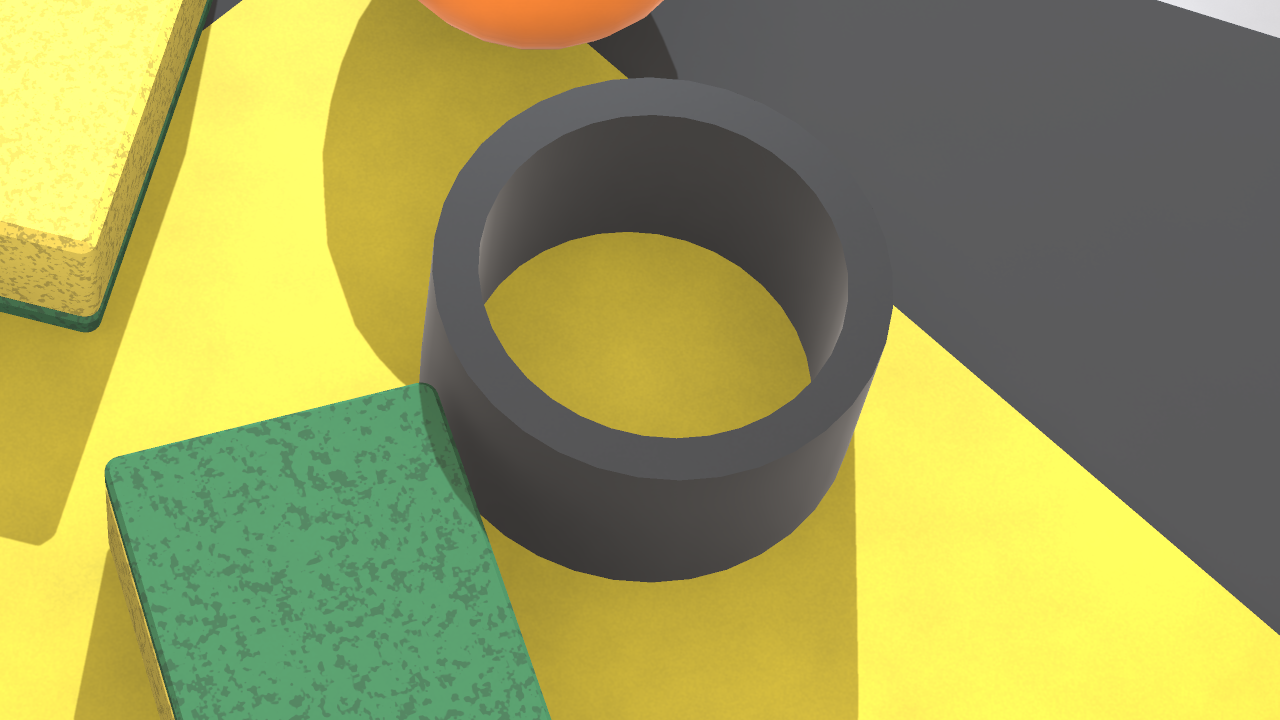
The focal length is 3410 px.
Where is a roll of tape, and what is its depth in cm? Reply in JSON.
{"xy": [704, 198], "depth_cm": 73.8}
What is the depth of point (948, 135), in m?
0.78
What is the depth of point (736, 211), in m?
0.74
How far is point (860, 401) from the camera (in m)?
0.69
